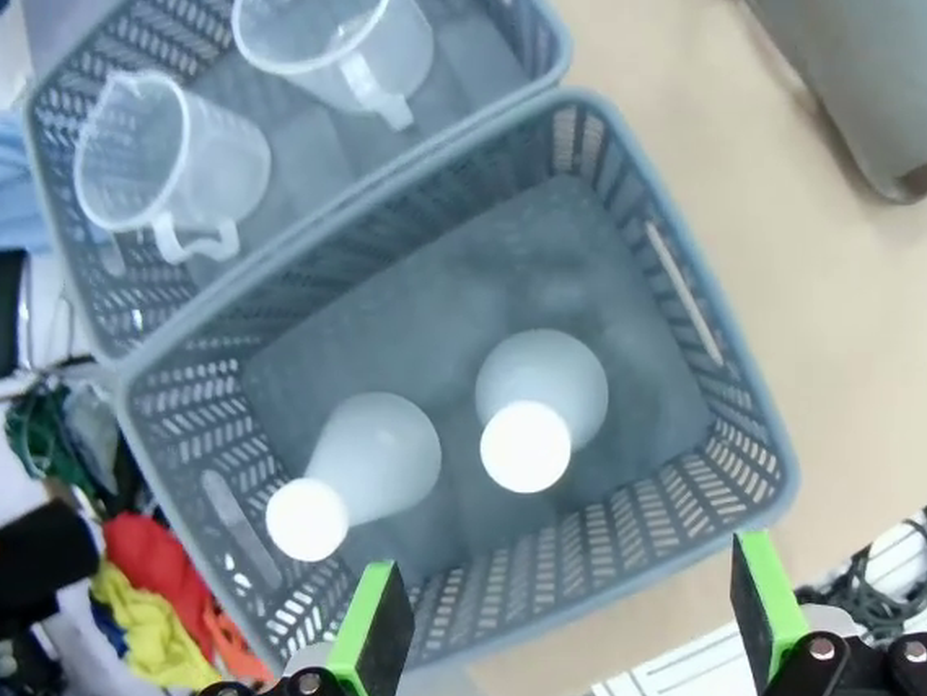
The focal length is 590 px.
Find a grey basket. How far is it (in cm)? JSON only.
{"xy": [209, 411], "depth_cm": 35.4}
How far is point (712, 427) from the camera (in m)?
0.374
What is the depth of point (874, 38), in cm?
31.8
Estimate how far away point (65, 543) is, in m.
1.055
